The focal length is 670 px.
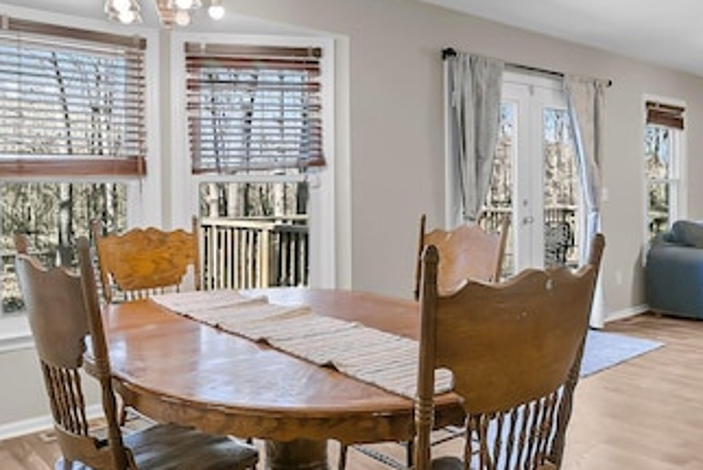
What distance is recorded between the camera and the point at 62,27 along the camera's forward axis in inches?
133

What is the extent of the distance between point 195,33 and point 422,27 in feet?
4.88

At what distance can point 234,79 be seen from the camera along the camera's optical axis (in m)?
3.81

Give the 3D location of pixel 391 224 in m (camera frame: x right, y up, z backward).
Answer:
(0.26, 0.07, -4.20)

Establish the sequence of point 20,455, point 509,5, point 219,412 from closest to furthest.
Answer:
point 219,412 < point 20,455 < point 509,5

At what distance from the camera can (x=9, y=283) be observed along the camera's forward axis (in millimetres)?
3383

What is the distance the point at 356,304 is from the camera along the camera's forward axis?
253 centimetres

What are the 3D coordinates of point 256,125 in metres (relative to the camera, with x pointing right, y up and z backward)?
(-0.53, 0.63, -3.87)

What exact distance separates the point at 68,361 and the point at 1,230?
1.94 meters

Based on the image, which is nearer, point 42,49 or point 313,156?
point 42,49

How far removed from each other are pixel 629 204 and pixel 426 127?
268cm

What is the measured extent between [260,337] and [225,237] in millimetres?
2188

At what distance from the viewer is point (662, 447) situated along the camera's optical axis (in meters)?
3.02

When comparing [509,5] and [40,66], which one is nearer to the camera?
[40,66]

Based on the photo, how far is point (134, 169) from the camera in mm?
3543

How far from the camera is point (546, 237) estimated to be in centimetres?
557

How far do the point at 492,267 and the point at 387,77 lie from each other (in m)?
1.90

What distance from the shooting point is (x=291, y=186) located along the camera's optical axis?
4.08m

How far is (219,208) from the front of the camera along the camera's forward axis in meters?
3.98

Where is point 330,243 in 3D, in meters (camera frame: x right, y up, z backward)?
(-0.11, -0.05, -4.02)

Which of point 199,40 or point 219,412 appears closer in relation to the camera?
point 219,412

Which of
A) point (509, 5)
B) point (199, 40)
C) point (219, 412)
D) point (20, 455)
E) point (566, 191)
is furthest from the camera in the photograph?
point (566, 191)

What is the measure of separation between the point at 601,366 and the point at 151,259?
9.78 ft
